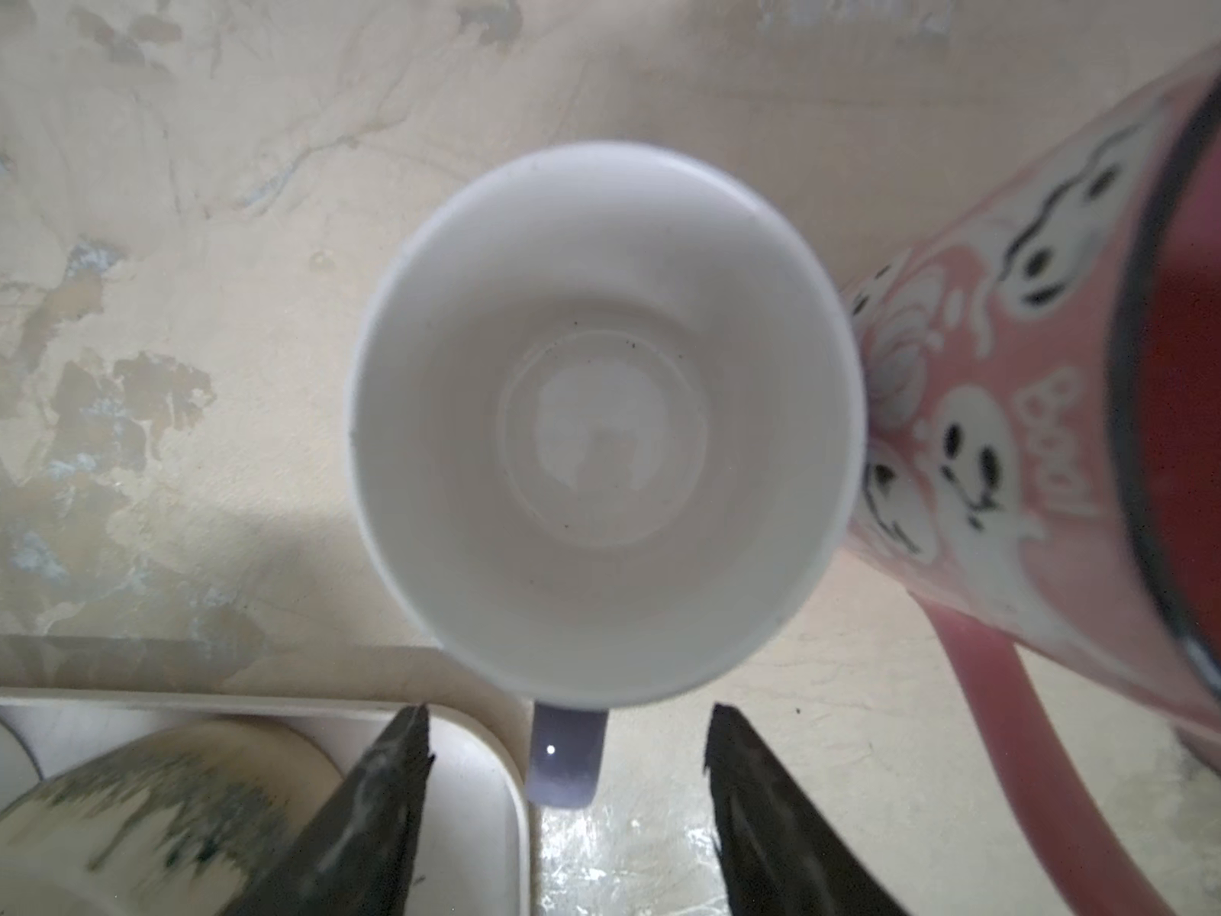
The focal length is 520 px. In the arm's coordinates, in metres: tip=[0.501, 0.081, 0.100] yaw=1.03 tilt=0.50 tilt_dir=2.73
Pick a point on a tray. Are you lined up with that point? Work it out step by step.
Tray: at (473, 860)
Spot straight below the gripper: (573, 738)
Offset right in the image ≈ -0.039 m
Offset up in the image ≈ -0.076 m
Image right, in the arm's axes = (cos(yaw), sin(yaw)) = (cos(1.03), sin(1.03)) = (0.515, 0.857)
Image up, in the arm's axes = (-sin(yaw), cos(yaw)) = (-0.857, 0.515)
Move = offset right * image right + offset up * image up = -0.039 * (0.515, 0.857) + (-0.076) * (-0.857, 0.515) = (0.045, -0.073) m
New position = tip + move = (0.501, 0.081) + (0.045, -0.073) = (0.546, 0.008) m
Length of the move = sqrt(0.045^2 + (-0.073)^2) = 0.086 m
Lined up (within 0.02 m)? 0.086 >= 0.02, so no
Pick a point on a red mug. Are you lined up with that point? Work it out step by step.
Red mug: at (1084, 341)
Spot straight below the gripper: (573, 738)
Offset right in the image ≈ 0.056 m
Offset up in the image ≈ 0.060 m
Image right, in the arm's axes = (cos(yaw), sin(yaw)) = (cos(1.03), sin(1.03)) = (0.515, 0.857)
Image up, in the arm's axes = (-sin(yaw), cos(yaw)) = (-0.857, 0.515)
Move = offset right * image right + offset up * image up = 0.056 * (0.515, 0.857) + 0.060 * (-0.857, 0.515) = (-0.023, 0.079) m
New position = tip + move = (0.501, 0.081) + (-0.023, 0.079) = (0.478, 0.160) m
Length of the move = sqrt((-0.023)^2 + 0.079^2) = 0.082 m
Lined up (within 0.02 m)? 0.082 >= 0.02, so no
